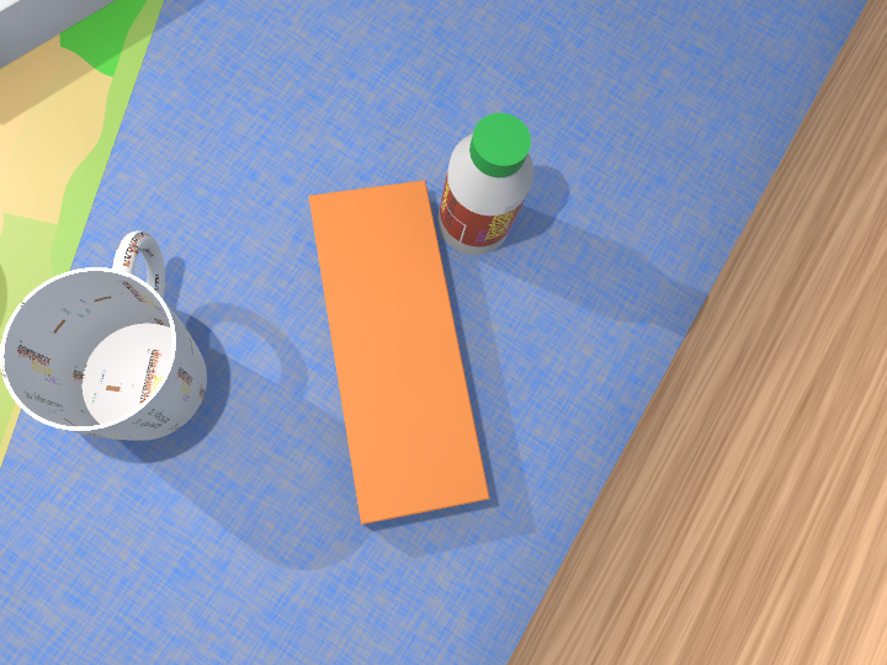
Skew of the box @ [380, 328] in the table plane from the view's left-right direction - 79 deg
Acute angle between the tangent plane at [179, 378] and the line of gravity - 2 deg
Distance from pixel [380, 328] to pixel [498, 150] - 12 centimetres
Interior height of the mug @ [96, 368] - 8 centimetres
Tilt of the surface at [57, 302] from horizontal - 89 deg
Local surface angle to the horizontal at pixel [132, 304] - 87 deg
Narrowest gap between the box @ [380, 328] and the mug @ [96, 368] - 7 centimetres
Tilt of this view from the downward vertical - 16 deg
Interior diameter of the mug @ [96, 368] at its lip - 7 centimetres
